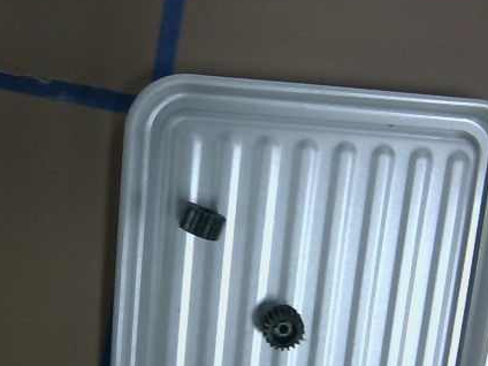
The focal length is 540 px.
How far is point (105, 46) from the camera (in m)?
0.24
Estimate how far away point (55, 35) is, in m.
0.24
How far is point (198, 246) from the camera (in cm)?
25.8
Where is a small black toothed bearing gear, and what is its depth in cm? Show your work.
Location: (283, 327)
Edge pixels: (272, 307), (292, 346)
Apparent size = √((292 - 272)² + (346 - 307)²) = 44 px
True size ≈ 2.3 cm
Depth = focal length · true size / apparent size = 540 · 2.3 / 44 = 28.2 cm
